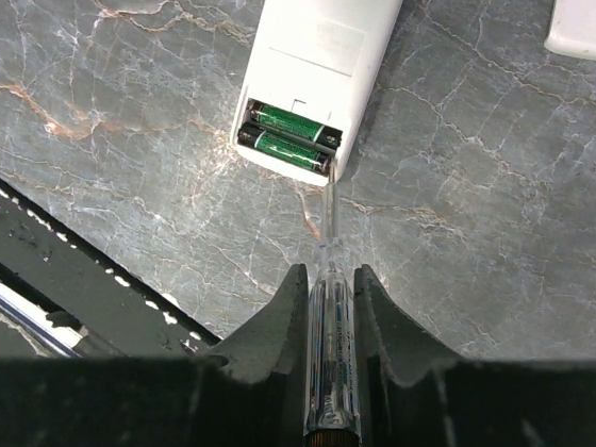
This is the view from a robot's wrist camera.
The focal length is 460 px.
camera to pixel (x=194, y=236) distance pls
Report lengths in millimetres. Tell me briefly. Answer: Seen from the camera, pixel (x=194, y=236) lies at a depth of 245 mm.
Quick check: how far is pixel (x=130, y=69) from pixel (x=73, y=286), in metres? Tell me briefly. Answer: The actual distance between pixel (x=130, y=69) and pixel (x=73, y=286) is close to 0.125 m.
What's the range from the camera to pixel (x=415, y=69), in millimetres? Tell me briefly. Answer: Looking through the camera, pixel (x=415, y=69) is about 199 mm away.
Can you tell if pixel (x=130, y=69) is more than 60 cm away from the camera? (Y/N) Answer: N
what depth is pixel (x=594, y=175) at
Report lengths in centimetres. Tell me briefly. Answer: Pixel (x=594, y=175) lies at roughly 19.0 cm from the camera.
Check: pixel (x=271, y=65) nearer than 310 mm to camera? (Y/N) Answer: Y
